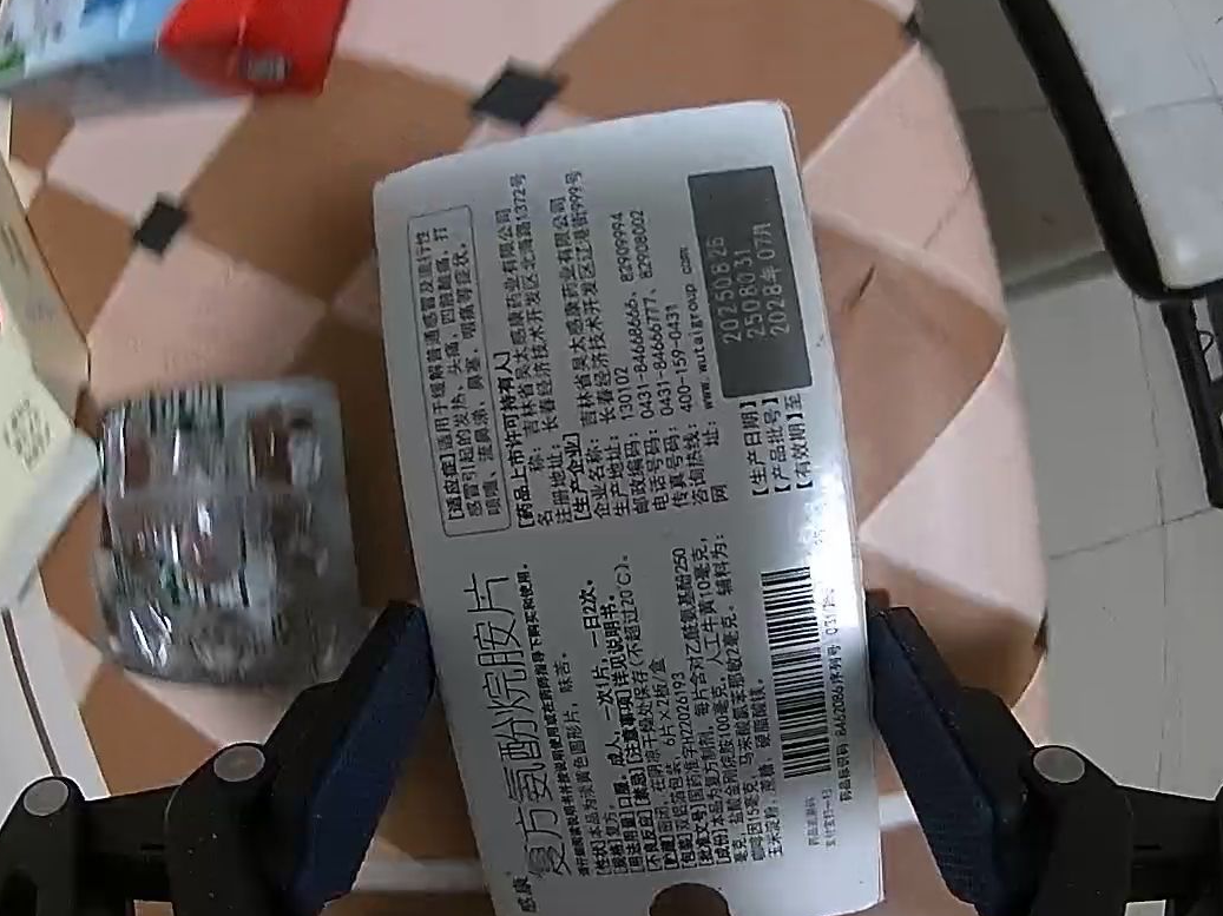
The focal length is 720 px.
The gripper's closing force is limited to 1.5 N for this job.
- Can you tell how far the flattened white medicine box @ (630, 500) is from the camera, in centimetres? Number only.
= 10.6
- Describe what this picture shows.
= A black and blue gripper holds a white medicine box with Chinese text above a brown and pink checkered surface, with a clear and silvery pack to the left and part of a red and blue package at the top left.
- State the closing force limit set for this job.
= 1.5 N
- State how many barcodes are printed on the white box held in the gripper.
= There is one barcode on the box.
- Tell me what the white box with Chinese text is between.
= The two gripper jaws
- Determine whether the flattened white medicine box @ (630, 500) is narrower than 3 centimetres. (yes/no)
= no
